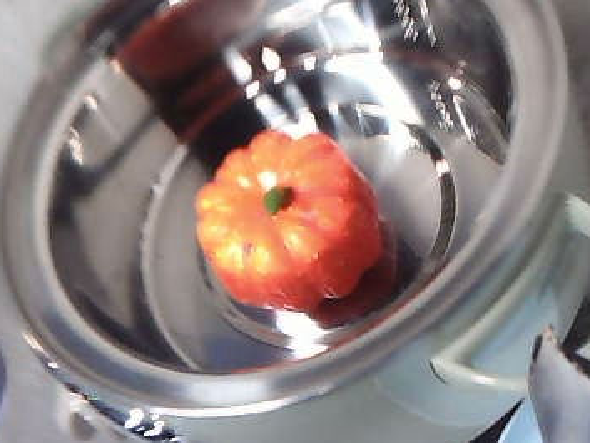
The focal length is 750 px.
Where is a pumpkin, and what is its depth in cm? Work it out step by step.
Pixel: (288, 219)
Endpoints: (236, 148), (337, 296)
Size in the image = √((337 − 236)² + (296 − 148)²) = 179 px
Real size ≈ 7.9 cm
Depth = focal length × real size / size in the image = 750 × 7.9 / 179 = 33.1 cm
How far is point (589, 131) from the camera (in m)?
0.386
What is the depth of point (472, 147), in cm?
34.8
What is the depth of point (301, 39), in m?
0.384
